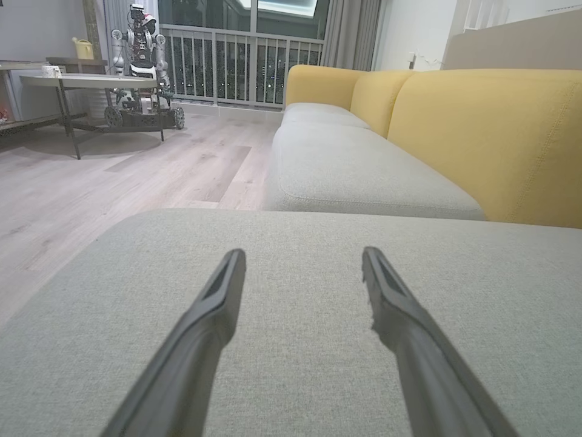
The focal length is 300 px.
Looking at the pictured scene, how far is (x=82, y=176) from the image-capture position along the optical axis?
161.3 centimetres

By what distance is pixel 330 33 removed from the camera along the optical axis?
3314 millimetres

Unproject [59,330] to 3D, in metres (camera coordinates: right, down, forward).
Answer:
(-0.218, 0.106, 0.280)

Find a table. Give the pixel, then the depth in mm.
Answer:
[90,82], 1745 mm

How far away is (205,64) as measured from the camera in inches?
140.75

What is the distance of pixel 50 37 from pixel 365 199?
312.2 cm

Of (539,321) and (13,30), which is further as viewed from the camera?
(13,30)

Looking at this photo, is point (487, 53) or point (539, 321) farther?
point (487, 53)

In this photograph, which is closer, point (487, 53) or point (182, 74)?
point (487, 53)

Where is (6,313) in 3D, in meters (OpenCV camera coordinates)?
(-0.765, 0.257, 0.790)

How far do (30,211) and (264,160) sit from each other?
129.8 centimetres

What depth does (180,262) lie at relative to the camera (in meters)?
0.374

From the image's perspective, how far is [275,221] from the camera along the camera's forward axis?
49.0 cm

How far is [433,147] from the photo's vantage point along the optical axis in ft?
3.623

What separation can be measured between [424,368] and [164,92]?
3139 mm

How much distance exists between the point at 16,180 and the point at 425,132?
200.2 cm

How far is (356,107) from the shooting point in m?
2.422

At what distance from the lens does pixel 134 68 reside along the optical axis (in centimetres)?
244.3
